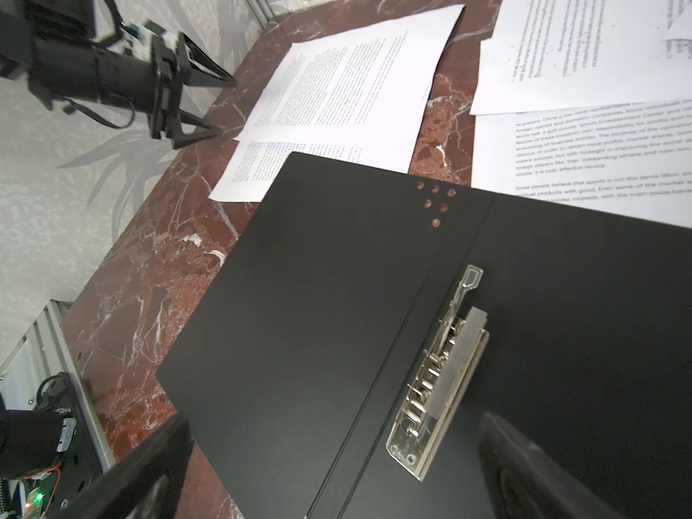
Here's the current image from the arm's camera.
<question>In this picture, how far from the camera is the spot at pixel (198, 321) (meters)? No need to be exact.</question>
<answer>About 0.33 meters.</answer>
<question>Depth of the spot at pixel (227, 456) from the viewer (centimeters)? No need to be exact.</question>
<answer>About 25 centimeters.</answer>
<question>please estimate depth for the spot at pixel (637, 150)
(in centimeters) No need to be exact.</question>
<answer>About 22 centimeters.</answer>
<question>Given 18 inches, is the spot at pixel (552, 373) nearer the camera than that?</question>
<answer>Yes.</answer>
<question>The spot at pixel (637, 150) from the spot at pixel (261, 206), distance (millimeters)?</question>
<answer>About 347 millimeters.</answer>
